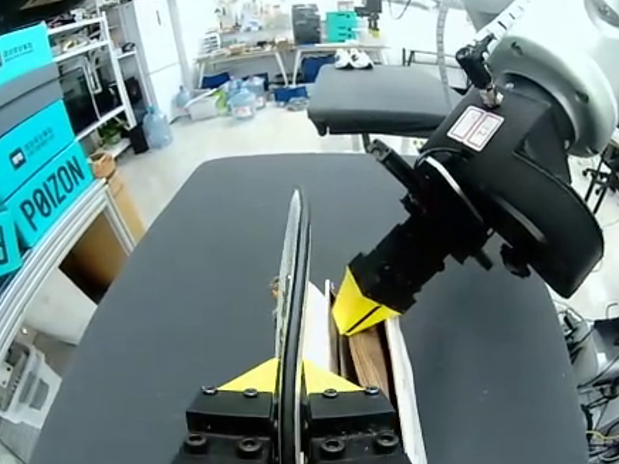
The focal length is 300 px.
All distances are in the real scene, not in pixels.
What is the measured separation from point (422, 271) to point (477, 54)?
0.132 m

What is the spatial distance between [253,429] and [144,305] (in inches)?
15.64

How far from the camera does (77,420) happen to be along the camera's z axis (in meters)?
0.237

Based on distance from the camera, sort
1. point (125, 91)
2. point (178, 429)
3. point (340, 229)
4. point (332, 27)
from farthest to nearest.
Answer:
point (332, 27), point (125, 91), point (340, 229), point (178, 429)

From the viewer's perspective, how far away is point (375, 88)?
1.264 metres

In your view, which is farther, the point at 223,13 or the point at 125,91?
the point at 223,13

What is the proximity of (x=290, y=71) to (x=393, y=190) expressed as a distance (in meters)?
4.334

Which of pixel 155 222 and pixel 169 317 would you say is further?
pixel 155 222

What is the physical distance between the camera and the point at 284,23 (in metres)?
3.895

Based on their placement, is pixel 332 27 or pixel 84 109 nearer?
pixel 84 109

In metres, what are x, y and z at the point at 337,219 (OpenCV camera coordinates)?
(0.048, -0.022, 0.520)

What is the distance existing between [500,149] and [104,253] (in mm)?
1173

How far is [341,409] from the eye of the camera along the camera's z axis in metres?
0.076

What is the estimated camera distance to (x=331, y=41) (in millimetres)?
3818

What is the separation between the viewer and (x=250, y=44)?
4112mm

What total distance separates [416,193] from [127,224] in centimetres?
110.5

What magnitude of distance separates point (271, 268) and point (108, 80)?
387.0 centimetres

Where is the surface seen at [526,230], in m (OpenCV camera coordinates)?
(0.090, -0.003, 0.101)

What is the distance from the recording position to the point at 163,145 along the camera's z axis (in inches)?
127.48

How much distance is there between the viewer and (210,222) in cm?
54.0

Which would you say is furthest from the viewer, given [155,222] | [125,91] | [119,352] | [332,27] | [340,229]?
[332,27]

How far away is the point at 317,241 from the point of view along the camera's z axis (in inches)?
18.75

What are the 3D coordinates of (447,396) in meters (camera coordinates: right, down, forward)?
(0.155, 0.175, 0.267)
